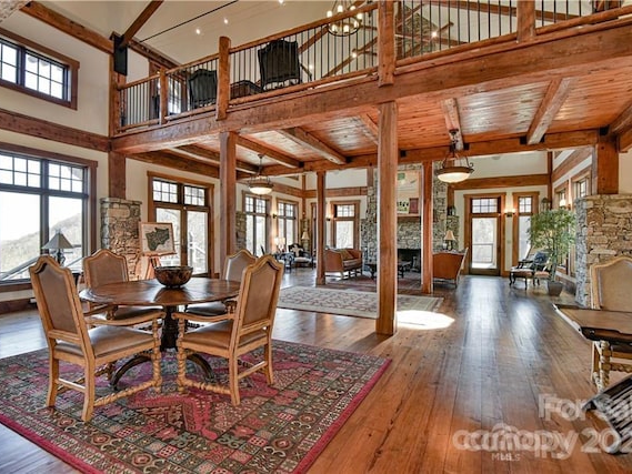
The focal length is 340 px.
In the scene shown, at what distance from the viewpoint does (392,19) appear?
391 cm

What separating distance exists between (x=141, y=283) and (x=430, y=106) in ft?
14.0

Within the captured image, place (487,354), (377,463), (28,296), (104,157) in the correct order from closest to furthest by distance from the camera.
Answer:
(377,463) < (487,354) < (28,296) < (104,157)

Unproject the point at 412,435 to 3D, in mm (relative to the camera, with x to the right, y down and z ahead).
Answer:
(582, 1203, 2062)

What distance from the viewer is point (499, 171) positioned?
1075cm

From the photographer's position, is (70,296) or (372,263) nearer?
(70,296)

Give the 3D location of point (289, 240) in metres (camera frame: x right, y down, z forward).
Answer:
(-1.09, 0.13, 13.50)

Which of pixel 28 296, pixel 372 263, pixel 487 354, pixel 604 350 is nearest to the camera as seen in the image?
pixel 604 350

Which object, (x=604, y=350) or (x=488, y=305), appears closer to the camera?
(x=604, y=350)

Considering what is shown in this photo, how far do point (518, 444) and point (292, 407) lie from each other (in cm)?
138

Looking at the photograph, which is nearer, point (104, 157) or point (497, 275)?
point (104, 157)

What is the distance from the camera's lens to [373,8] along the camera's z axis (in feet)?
13.2

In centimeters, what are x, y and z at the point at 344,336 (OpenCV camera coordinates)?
(34, 119, 404)

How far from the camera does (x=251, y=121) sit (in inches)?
192

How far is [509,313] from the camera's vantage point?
538 centimetres

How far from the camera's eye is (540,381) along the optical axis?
2.86 m

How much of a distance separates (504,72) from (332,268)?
20.7 ft

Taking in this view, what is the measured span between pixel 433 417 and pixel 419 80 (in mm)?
3382

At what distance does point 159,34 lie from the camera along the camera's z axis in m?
7.06

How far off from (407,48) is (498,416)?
10.3 metres

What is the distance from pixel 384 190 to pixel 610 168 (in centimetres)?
421

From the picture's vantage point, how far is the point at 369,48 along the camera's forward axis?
378 inches

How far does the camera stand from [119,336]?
2332mm
